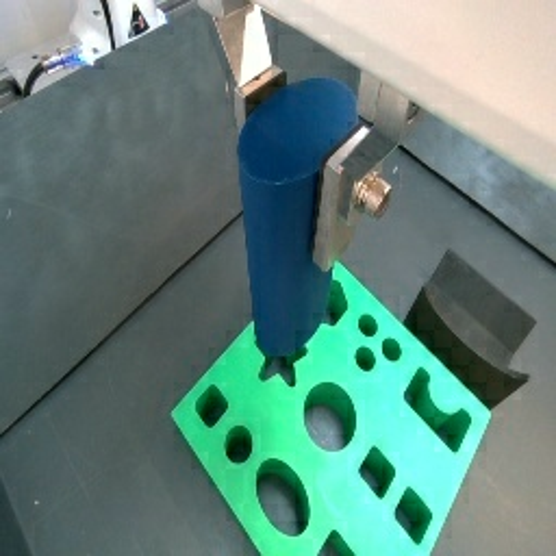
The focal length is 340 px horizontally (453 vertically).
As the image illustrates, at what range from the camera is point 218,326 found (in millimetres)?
431

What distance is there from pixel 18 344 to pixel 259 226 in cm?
34.6

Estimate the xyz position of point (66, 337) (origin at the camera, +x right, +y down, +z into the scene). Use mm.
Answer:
(-232, 49, 382)

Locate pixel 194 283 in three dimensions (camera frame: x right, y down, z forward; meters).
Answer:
(-0.104, 0.003, 0.459)

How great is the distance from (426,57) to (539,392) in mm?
471

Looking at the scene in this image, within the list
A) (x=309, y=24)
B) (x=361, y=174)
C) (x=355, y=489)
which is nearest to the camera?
(x=309, y=24)

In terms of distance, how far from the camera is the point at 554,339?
1.439 feet

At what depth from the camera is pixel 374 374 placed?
35.7 centimetres

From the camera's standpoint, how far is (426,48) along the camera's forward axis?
64 millimetres

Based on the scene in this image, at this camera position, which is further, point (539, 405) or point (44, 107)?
point (539, 405)

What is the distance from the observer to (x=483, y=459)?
37.1 cm

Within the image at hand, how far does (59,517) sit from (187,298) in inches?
8.64

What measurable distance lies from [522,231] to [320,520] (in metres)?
0.449

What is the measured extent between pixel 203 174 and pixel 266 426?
27.3cm

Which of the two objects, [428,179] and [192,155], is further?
[428,179]

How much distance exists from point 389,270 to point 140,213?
340mm

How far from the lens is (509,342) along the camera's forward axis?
422 mm

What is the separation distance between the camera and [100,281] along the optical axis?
400 mm

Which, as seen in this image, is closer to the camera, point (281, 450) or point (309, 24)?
point (309, 24)

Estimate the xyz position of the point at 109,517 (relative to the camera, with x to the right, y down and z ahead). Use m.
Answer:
(-0.161, 0.177, 0.334)

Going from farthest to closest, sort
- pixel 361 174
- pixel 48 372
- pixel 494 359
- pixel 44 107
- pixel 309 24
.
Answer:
1. pixel 494 359
2. pixel 48 372
3. pixel 44 107
4. pixel 361 174
5. pixel 309 24

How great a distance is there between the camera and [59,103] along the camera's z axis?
0.340 meters

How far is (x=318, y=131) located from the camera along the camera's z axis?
12.4 centimetres
